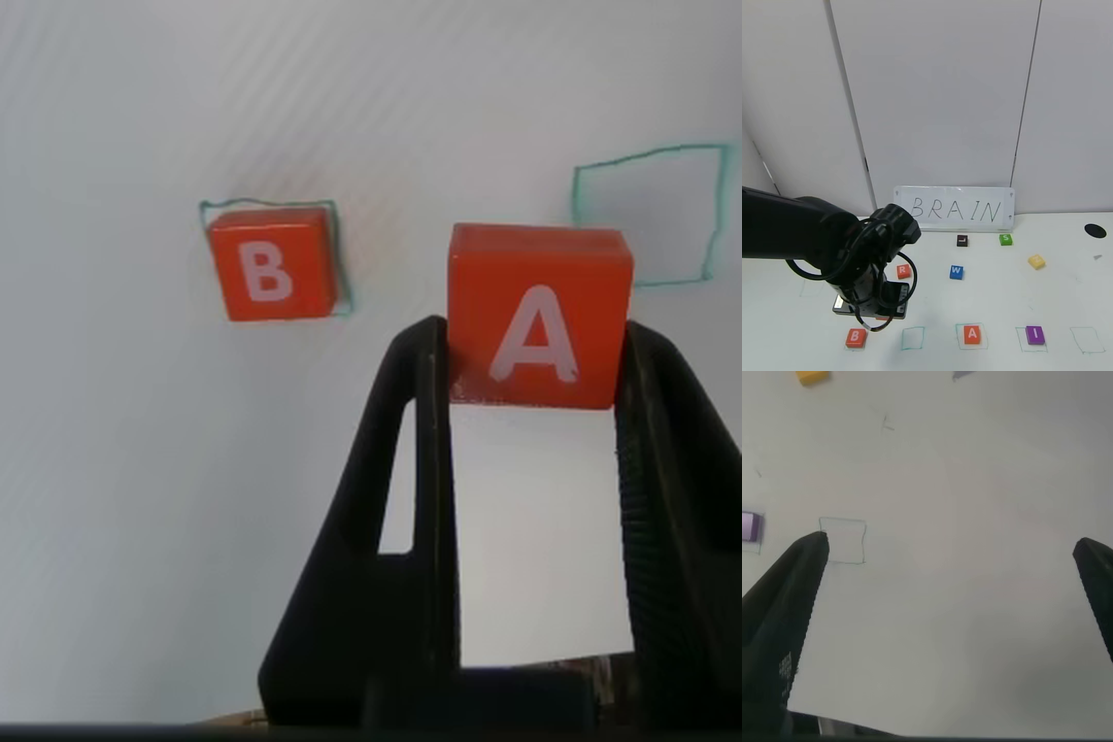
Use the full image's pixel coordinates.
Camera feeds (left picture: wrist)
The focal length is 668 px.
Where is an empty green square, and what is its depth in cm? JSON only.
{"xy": [648, 210], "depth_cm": 19.3}
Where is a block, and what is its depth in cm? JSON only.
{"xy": [536, 313], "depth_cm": 11.2}
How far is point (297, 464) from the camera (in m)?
0.238
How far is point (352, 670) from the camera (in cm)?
6.8
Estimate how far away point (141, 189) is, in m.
0.192
